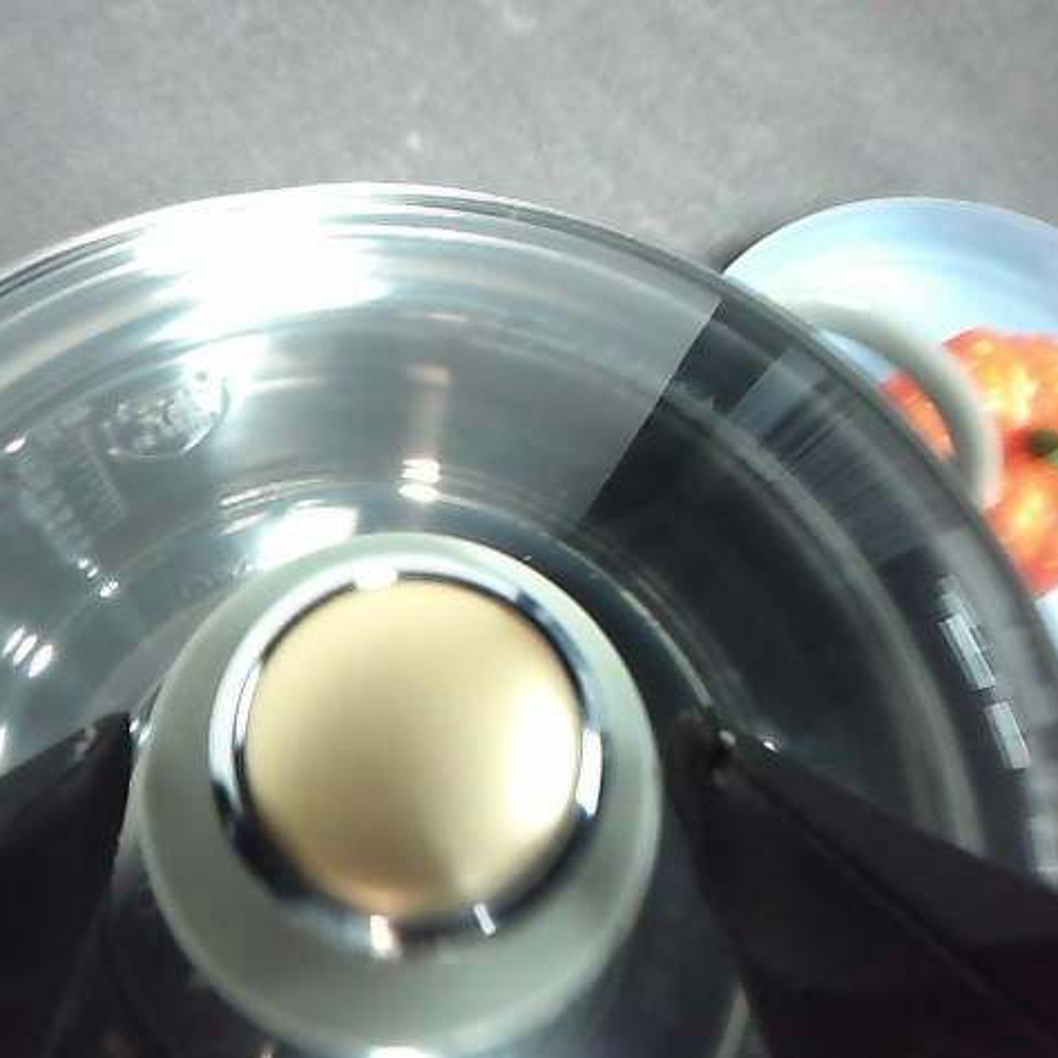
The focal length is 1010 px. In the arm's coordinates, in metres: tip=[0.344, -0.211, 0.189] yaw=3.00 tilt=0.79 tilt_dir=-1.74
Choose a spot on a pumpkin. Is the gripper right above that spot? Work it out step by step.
Pumpkin: at (1041, 389)
Spot straight below the gripper: (404, 742)
Error right in the picture ≈ 0.187 m
Error up in the picture ≈ 0.131 m
Picture right, in the arm's axes = (cos(yaw), sin(yaw)) = (cos(3.00), sin(3.00)) = (-0.990, 0.141)
Picture up, in the arm's axes = (-sin(yaw), cos(yaw)) = (-0.141, -0.990)
Move = error right · picture right + error up · picture up = 0.187 · (-0.990, 0.141) + 0.131 · (-0.141, -0.990) = (-0.204, -0.103) m
Target = tip + move = (0.344, -0.211) + (-0.204, -0.103) = (0.140, -0.314) m
Distance to move = √((-0.204)² + (-0.103)²) = 0.229 m
Lined up (within 0.02 m)? 0.229 ≥ 0.02, so no
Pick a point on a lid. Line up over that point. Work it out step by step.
Lid: at (152, 429)
Spot straight below the gripper: (404, 742)
Error right in the picture ≈ -0.051 m
Error up in the picture ≈ 0.078 m
Picture right, in the arm's axes = (cos(yaw), sin(yaw)) = (cos(3.00), sin(3.00)) = (-0.990, 0.141)
Picture up, in the arm's axes = (-sin(yaw), cos(yaw)) = (-0.141, -0.990)
Move = error right · picture right + error up · picture up = -0.051 · (-0.990, 0.141) + 0.078 · (-0.141, -0.990) = (0.039, -0.084) m
Target = tip + move = (0.344, -0.211) + (0.039, -0.084) = (0.383, -0.295) m
Distance to move = √(0.039² + (-0.084)²) = 0.093 m
Already lined up (within 0.02 m)? 0.093 ≥ 0.02, so no
